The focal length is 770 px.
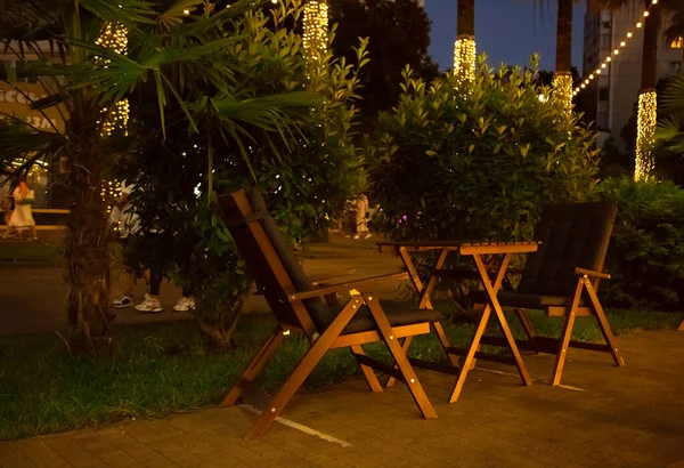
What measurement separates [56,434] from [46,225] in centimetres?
1907

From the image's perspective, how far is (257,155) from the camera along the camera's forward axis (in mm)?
6516

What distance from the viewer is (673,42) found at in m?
29.7

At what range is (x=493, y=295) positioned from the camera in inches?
226

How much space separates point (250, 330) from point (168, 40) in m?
3.20

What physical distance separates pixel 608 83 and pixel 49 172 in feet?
220

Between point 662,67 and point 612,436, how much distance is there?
222ft

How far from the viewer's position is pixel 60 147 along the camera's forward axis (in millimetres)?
6145

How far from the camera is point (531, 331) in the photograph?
6.87 metres

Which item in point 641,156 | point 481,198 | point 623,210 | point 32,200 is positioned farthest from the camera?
point 32,200

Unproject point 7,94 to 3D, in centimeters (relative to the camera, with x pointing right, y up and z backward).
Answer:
(-1006, 420, -2319)

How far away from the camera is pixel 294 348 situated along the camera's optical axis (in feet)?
22.8

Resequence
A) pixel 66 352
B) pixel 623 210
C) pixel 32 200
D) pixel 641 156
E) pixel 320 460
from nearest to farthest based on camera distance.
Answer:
pixel 320 460, pixel 66 352, pixel 623 210, pixel 641 156, pixel 32 200

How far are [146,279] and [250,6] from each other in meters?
4.78

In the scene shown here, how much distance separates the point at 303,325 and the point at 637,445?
2.09m

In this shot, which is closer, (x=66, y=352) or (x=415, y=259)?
(x=66, y=352)

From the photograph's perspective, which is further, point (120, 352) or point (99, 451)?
point (120, 352)

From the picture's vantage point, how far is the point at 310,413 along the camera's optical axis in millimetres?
5082

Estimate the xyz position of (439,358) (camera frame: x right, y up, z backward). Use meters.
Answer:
(0.86, -1.10, -6.82)

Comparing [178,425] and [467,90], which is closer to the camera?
[178,425]

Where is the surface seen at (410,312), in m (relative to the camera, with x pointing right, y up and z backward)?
(0.46, -0.52, -5.15)

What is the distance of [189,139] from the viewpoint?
6.48 meters

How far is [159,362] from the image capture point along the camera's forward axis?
6312mm
